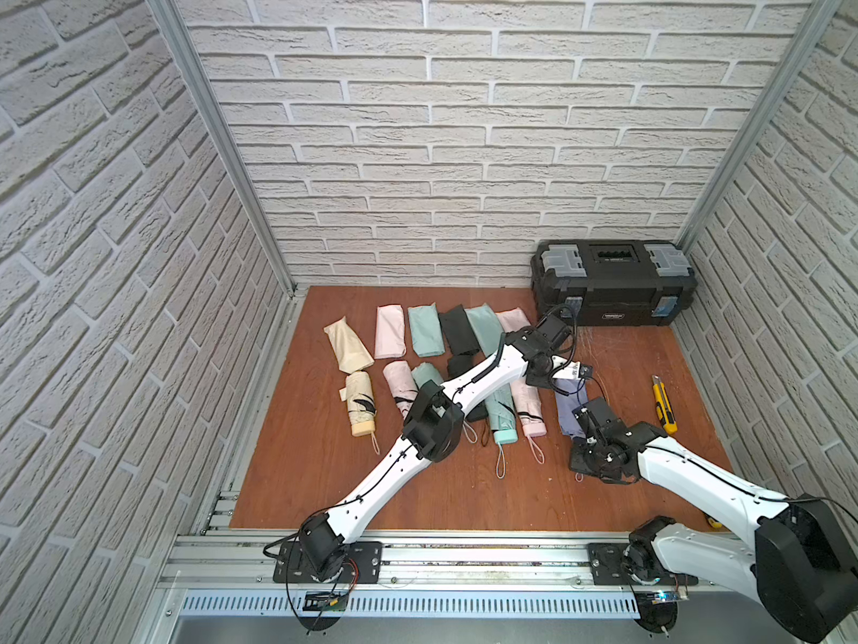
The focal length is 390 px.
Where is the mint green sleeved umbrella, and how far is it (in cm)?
(424, 327), 111.7 cm
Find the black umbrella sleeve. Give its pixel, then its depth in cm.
(459, 335), 109.8 cm
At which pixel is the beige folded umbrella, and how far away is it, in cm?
(357, 394), 94.7 cm
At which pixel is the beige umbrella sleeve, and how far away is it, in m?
(350, 353), 1.040 m
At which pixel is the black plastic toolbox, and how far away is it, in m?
(634, 282), 1.020 m
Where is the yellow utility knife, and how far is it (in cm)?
(663, 407), 95.6 cm
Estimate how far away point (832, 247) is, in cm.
68.9
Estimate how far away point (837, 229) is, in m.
0.682
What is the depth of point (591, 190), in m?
1.028
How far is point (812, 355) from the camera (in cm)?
73.1
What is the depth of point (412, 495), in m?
0.843
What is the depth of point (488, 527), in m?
0.803
